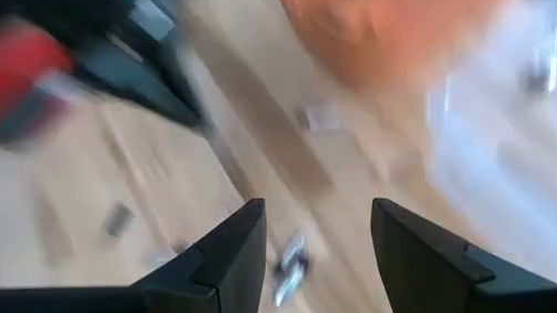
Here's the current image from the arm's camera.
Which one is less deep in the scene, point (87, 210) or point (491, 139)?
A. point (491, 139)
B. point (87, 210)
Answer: A.
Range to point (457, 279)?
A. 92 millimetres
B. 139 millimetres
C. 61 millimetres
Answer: C.
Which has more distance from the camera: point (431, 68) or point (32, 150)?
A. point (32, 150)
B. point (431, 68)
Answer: A.
